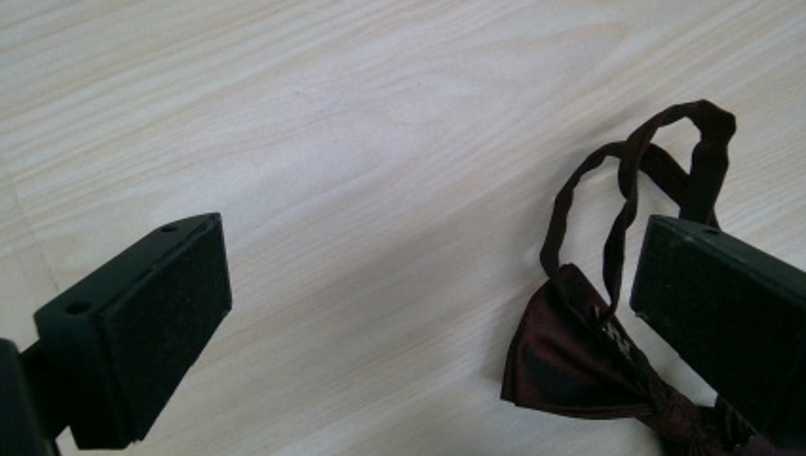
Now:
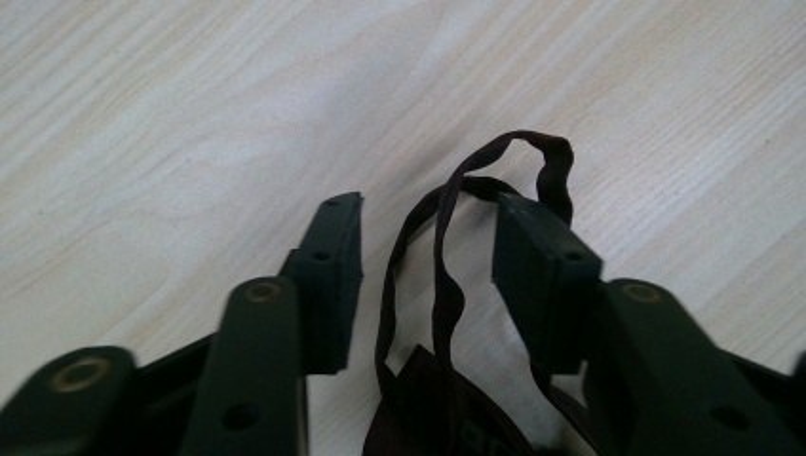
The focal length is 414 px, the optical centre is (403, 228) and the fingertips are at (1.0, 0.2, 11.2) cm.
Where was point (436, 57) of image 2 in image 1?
[615, 62]
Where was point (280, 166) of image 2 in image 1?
[486, 106]
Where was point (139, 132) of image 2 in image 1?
[388, 55]
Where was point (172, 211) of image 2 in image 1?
[396, 117]
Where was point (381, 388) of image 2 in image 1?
[547, 273]
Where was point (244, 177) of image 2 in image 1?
[457, 106]
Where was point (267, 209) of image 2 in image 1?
[469, 134]
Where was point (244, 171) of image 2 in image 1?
[458, 103]
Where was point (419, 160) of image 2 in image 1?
[589, 128]
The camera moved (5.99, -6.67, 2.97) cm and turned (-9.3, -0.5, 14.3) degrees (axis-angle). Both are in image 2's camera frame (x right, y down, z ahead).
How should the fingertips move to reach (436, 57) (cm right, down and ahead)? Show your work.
In image 1: (615, 62)
Lens distortion: small
Without the rotation = (615, 62) rotated by (9.3, 0.5, -14.3) degrees = (579, -77)
Parallax in x = 579 - 436 = 143 px
Pixels from centre = 579 - 403 = 176 px
Depth = (focal length * move right - pixels from centre * move ahead) / parallax = (414 * 5.99 - 176 * 2.97) / 143 = (2479.86 - 522.72) / 143 = 1957.14 / 143 = 13.7 cm
Right of the camera = (x - centre x) * depth / focal length = (436 - 403) * 13.7 / 414 = 1.1 cm
Down from the camera = (y - centre y) * depth / focal length = (57 - 228) * 13.7 / 414 = -5.7 cm
From the fingertips = (right, down, depth) - fingertips = (1.1, -5.7, 13.7) - (1.0, 0.2, 11.2) = (0.1, -5.9, 2.5) cm
If I closed now, would that point be between the fingertips? no
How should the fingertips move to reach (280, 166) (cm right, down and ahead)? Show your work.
In image 1: (486, 106)
Lens distortion: small
Without the rotation = (486, 106) rotated by (9.3, 0.5, -14.3) degrees = (452, 10)
Parallax in x = 452 - 280 = 172 px
Pixels from centre = 452 - 403 = 49 px
Depth = (focal length * move right - pixels from centre * move ahead) / parallax = (414 * 5.99 - 49 * 2.97) / 172 = (2479.86 - 145.53) / 172 = 2334.33 / 172 = 13.6 cm
Right of the camera = (x - centre x) * depth / focal length = (280 - 403) * 13.6 / 414 = -4.0 cm
Down from the camera = (y - centre y) * depth / focal length = (166 - 228) * 13.6 / 414 = -2.0 cm
From the fingertips = (right, down, depth) - fingertips = (-4.0, -2.0, 13.6) - (1.0, 0.2, 11.2) = (-5.0, -2.2, 2.4) cm
If I closed now, would that point be between the fingertips? no
